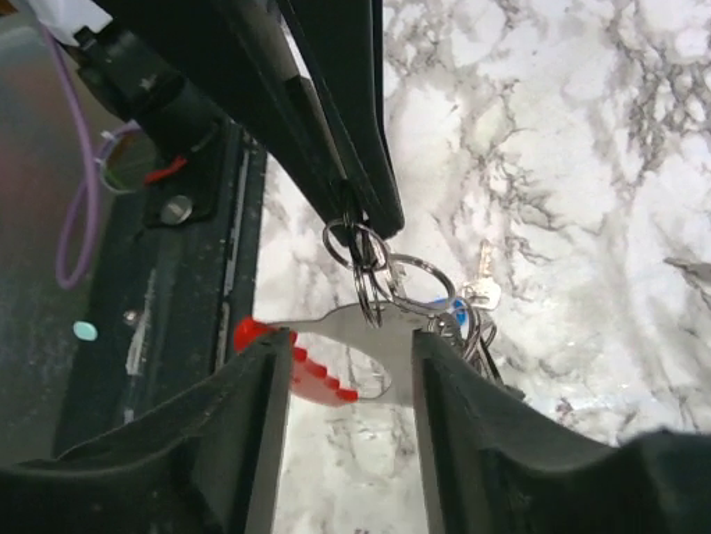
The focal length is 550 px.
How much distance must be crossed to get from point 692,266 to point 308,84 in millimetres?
301

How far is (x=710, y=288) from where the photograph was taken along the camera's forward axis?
1.040 feet

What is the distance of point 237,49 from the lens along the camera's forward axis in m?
0.100

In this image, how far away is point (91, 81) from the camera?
417 mm

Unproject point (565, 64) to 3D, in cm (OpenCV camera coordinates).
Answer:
(16.9, -16.3, 43.4)

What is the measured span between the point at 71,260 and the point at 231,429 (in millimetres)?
479

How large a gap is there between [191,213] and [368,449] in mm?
260

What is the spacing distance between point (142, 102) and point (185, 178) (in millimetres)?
80

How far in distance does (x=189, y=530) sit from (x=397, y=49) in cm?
50.0

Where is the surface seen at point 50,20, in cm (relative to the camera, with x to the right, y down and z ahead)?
(-20.8, -16.8, 37.6)

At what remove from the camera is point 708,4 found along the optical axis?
418mm

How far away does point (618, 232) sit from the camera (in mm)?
353

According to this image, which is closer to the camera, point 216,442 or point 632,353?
point 216,442

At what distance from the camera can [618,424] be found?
299mm

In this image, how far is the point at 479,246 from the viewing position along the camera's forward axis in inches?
14.95

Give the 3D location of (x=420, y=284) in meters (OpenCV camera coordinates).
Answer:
(0.046, 0.012, 0.380)

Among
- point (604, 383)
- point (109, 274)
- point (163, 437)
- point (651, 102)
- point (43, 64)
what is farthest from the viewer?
point (43, 64)

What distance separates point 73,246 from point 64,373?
12.8 cm

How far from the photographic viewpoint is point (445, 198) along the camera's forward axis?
0.408m

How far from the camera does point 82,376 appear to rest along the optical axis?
0.432m

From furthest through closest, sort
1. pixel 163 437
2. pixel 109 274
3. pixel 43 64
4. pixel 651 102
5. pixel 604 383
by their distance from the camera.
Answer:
pixel 43 64 > pixel 109 274 > pixel 651 102 > pixel 604 383 > pixel 163 437

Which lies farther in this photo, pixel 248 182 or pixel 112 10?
pixel 248 182

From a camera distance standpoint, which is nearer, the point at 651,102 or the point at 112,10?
the point at 112,10
